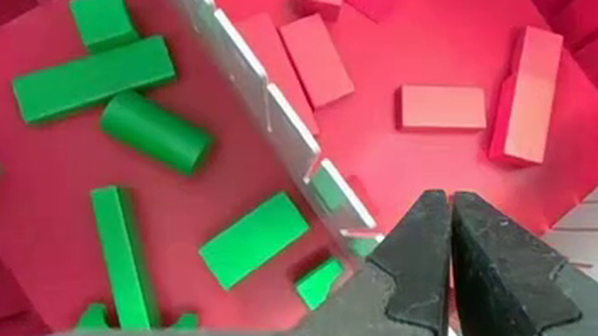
Q: Give the depth of point 24,95 relative to the camera.
(1) 0.735 metres
(2) 0.367 metres
(3) 0.183 metres
(4) 0.091 metres
A: 2
Q: hey which is further back, point 552,324 or point 140,158
(1) point 552,324
(2) point 140,158
A: 2
Q: Depth estimate for the red blocks at 444,109, please.
(1) 0.373 metres
(2) 0.176 metres
A: 1
Q: Give me the depth of the green blocks at 106,78.
(1) 0.209 metres
(2) 0.369 metres
A: 2
